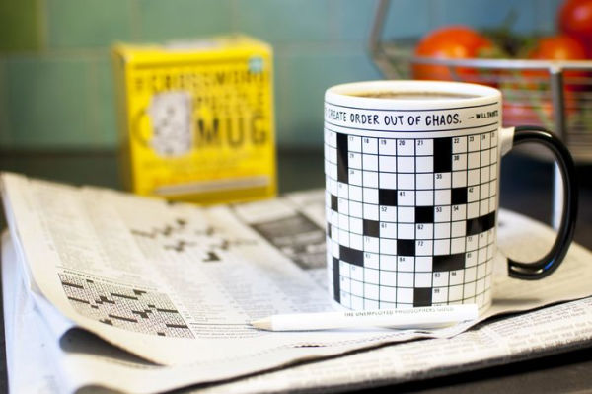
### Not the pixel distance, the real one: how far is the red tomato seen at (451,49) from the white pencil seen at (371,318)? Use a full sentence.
distance from the red tomato seen at (451,49) to the white pencil seen at (371,318) is roughly 33 centimetres

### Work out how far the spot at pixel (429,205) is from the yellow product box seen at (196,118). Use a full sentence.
The direct distance between the spot at pixel (429,205) and the yellow product box seen at (196,118) works out to 29 centimetres.

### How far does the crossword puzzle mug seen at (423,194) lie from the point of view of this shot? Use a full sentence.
From where the picture was taken, the crossword puzzle mug seen at (423,194) is about 59 centimetres away.

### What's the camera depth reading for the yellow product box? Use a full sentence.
The camera is separated from the yellow product box by 85 centimetres.

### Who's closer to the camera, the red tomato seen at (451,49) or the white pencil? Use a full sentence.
Comparing how far the red tomato seen at (451,49) and the white pencil are from the camera, the nearer is the white pencil.

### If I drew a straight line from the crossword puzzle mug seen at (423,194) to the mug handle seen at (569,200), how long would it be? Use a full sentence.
The crossword puzzle mug seen at (423,194) and the mug handle seen at (569,200) sit about 9 centimetres from each other.

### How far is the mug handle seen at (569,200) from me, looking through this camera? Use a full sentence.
From the lens, the mug handle seen at (569,200) is about 63 centimetres away.

